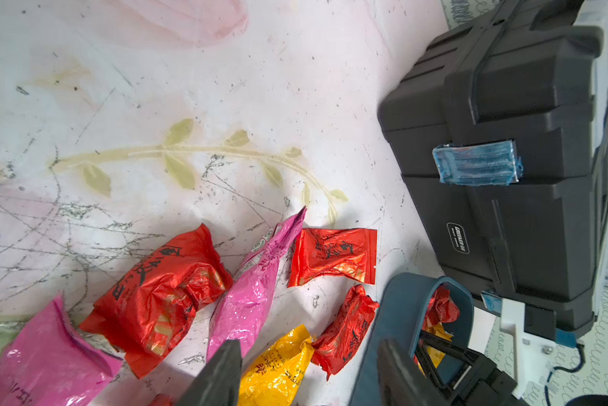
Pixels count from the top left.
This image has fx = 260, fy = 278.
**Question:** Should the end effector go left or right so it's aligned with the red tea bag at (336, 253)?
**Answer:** Right

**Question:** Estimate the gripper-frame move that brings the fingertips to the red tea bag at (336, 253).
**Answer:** 2.8 cm to the right, then 7.7 cm down, then 16.1 cm forward

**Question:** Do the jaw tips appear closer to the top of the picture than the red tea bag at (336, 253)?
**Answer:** No

